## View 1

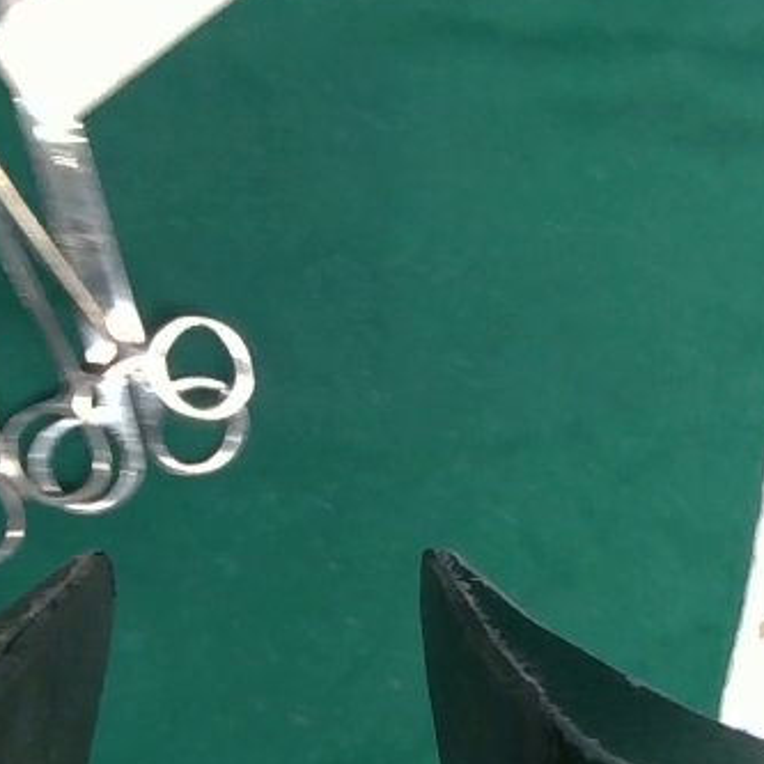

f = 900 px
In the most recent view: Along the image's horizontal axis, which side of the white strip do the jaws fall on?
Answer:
right
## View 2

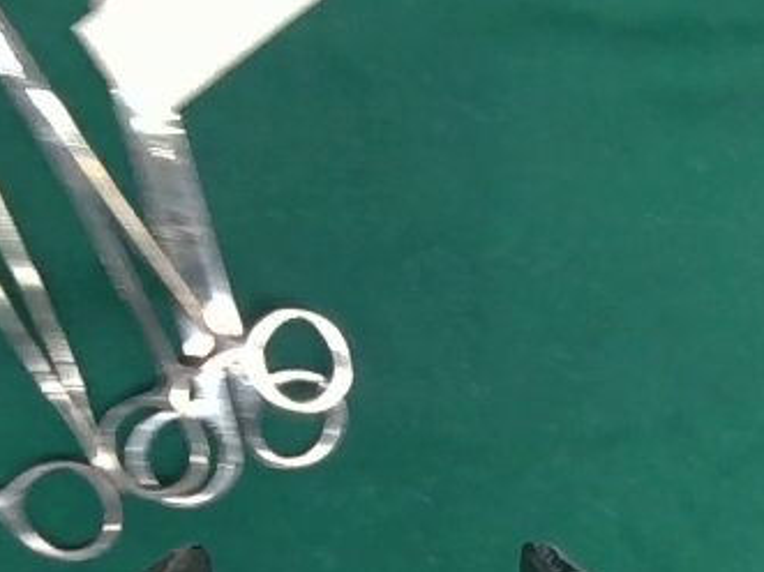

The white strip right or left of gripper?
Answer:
left
